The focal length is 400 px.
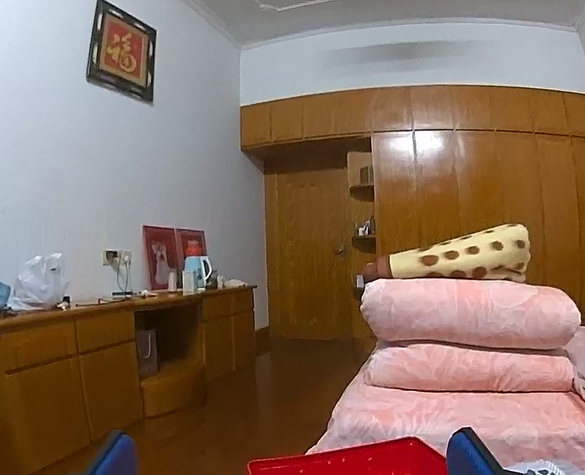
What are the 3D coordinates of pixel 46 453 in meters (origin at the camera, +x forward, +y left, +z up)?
(1.160, 0.975, -0.788)

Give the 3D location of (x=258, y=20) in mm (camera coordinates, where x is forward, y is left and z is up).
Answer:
(3545, 328, 2200)

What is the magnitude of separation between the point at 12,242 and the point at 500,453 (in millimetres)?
2084

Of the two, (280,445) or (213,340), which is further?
(213,340)

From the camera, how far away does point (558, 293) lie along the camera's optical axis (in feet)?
3.17

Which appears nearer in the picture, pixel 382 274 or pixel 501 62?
pixel 382 274

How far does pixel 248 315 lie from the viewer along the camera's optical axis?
292.6 centimetres

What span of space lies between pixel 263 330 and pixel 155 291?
1.88m

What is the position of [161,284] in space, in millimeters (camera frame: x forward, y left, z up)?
(2677, 916, -309)

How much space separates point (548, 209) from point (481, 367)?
274.3cm

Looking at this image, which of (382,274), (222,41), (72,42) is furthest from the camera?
(222,41)

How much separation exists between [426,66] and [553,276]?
2231mm

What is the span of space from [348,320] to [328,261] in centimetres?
64.0

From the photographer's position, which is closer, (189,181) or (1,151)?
(1,151)

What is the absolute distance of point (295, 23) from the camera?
3644 mm

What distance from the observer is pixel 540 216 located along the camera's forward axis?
9.855 ft

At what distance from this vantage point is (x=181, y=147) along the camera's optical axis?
9.898 feet

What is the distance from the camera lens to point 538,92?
305.4cm

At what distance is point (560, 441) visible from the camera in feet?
2.20

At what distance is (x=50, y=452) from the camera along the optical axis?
117.4 centimetres

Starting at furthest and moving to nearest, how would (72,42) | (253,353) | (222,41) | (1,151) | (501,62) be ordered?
(222,41) → (501,62) → (253,353) → (72,42) → (1,151)

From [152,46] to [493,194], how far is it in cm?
299.8

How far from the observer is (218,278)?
2740 millimetres
